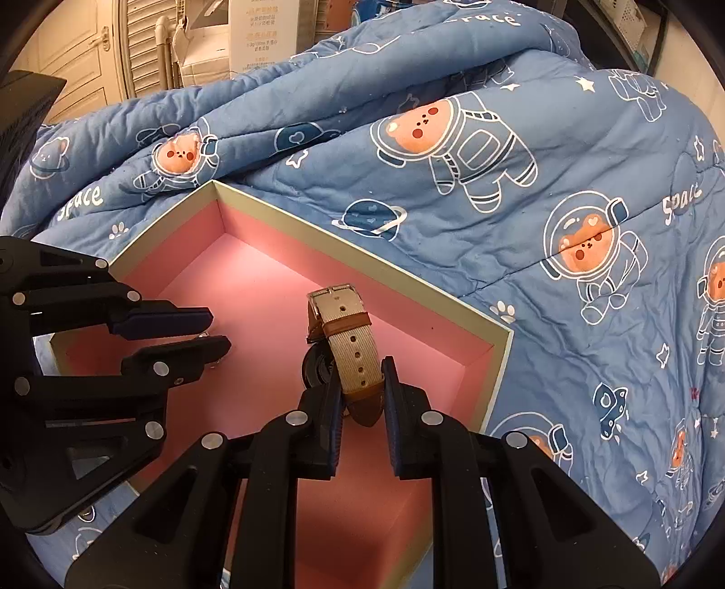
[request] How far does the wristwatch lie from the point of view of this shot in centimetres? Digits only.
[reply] 9.9
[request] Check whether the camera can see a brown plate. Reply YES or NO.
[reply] NO
